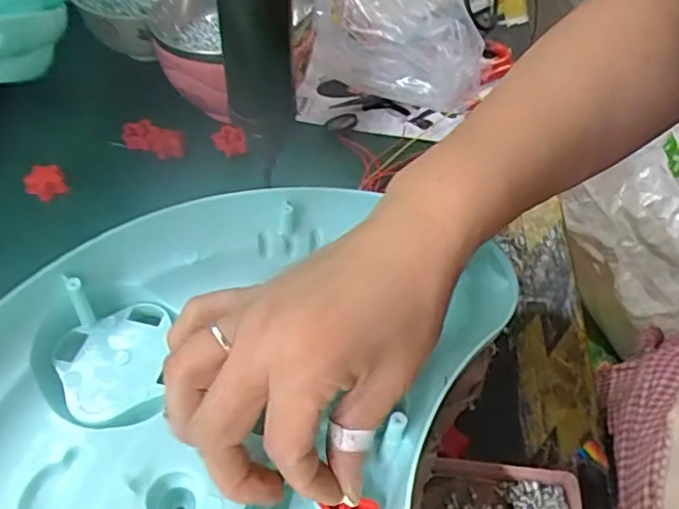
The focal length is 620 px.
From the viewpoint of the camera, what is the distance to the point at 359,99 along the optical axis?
516 mm

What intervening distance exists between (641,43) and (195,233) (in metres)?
0.233

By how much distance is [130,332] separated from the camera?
0.990 feet

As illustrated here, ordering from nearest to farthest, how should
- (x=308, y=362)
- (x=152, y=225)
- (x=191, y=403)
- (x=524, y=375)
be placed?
(x=308, y=362)
(x=191, y=403)
(x=152, y=225)
(x=524, y=375)

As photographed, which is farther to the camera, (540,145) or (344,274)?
(540,145)

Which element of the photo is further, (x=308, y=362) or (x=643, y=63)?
(x=643, y=63)

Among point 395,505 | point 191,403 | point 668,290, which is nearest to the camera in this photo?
point 191,403

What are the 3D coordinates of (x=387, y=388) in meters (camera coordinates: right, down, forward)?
(0.019, 0.052, 0.237)

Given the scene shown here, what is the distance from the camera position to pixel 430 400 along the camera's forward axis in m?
0.267

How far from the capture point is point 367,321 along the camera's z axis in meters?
0.219

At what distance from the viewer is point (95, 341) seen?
29.9 centimetres

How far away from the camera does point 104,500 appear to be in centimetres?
24.5

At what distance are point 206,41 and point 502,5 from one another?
1.139 feet

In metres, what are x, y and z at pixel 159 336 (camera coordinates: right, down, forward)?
(-0.088, 0.040, 0.302)

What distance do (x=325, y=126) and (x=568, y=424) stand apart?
0.284 meters

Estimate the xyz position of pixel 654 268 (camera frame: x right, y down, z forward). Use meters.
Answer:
(0.485, 0.022, 0.952)

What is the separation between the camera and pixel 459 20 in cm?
49.2

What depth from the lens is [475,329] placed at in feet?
0.967

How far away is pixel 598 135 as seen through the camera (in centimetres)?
28.4

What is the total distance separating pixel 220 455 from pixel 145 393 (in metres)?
0.071

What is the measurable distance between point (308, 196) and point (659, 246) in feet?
2.600

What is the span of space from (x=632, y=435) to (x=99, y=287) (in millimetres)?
262

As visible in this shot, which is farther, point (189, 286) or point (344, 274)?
point (189, 286)
